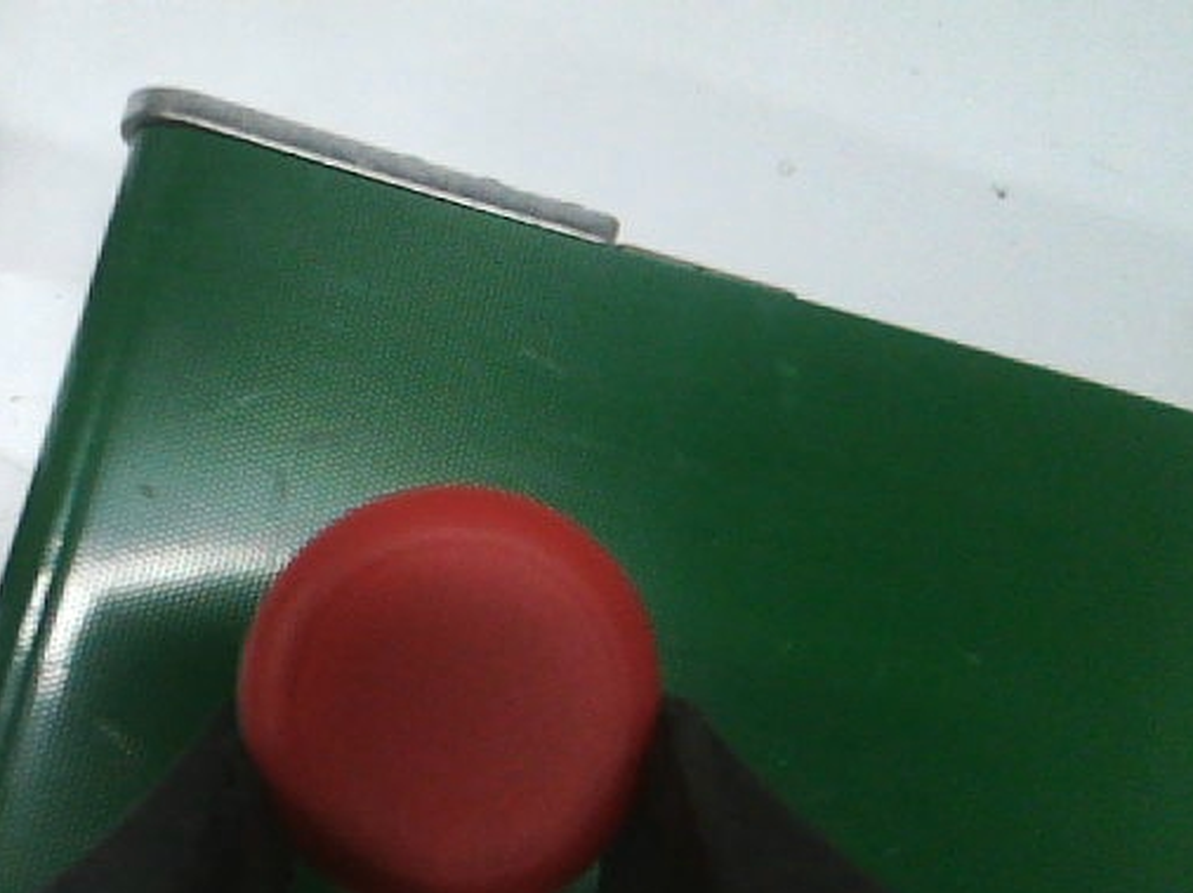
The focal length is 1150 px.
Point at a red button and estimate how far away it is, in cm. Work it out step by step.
Position in the image: (451, 684)
Edges: (365, 508), (551, 892)
Apparent size = sqrt((551 - 365)^2 + (892 - 508)^2) = 427 px
Physical size ≈ 4.1 cm
Distance from the camera = focal length * physical size / apparent size = 1150 * 4.1 / 427 = 11.0 cm
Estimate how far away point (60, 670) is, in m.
0.168
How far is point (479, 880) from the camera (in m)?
0.110
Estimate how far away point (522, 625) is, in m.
0.112
